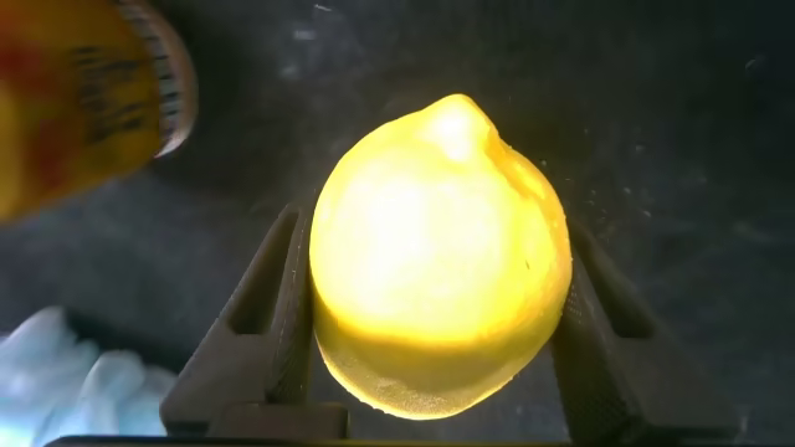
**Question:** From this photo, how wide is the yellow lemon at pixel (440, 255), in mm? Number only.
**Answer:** 73

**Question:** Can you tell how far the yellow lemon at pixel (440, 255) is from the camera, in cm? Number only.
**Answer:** 8

